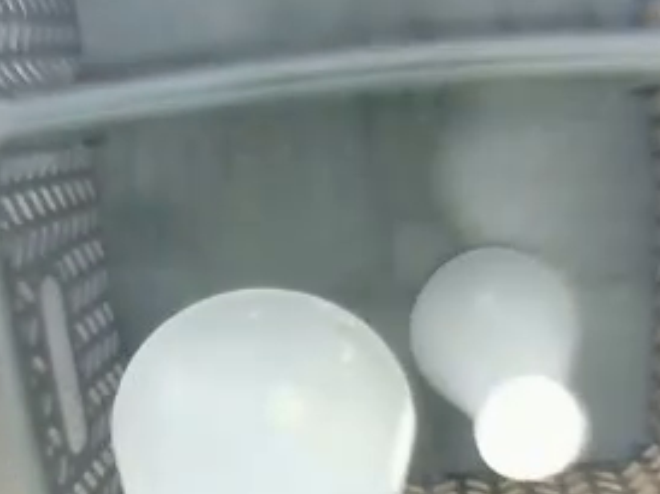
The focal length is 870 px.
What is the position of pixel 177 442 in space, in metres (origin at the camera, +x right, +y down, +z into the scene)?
(-0.032, 0.041, 0.178)

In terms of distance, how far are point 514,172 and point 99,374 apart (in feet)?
0.757

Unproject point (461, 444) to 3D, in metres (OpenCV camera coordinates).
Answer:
(0.073, 0.105, 0.463)

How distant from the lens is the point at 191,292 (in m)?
0.454

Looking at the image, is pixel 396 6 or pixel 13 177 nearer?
pixel 13 177

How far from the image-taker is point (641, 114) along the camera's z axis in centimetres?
42.2

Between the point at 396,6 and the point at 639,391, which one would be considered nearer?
the point at 396,6

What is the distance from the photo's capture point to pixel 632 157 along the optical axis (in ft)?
1.400

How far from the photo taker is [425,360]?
43.1 cm

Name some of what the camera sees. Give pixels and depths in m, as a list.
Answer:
- white conical flask (263, 478): 0.165 m

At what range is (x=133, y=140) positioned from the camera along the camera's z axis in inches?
17.29

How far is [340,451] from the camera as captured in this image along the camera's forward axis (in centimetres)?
17.6

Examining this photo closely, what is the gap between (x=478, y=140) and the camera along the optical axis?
430 millimetres

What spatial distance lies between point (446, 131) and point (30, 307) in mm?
216

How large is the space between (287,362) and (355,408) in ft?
0.060

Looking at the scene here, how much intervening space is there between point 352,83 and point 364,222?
5.63 inches

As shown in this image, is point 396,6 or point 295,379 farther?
point 396,6

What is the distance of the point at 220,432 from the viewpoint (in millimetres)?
177
